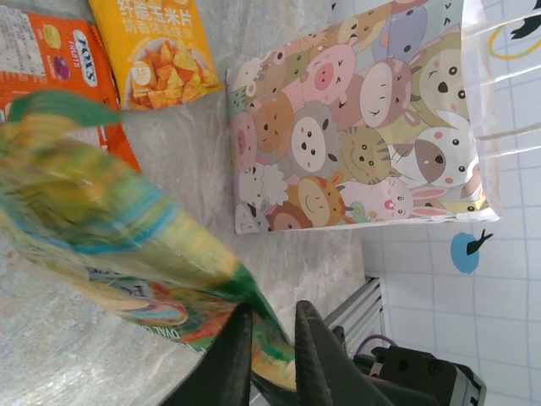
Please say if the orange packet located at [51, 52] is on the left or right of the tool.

Left

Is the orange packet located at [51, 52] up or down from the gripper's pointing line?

Up

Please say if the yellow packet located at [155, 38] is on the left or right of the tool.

Left

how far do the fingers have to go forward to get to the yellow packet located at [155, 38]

Around 27.7 centimeters

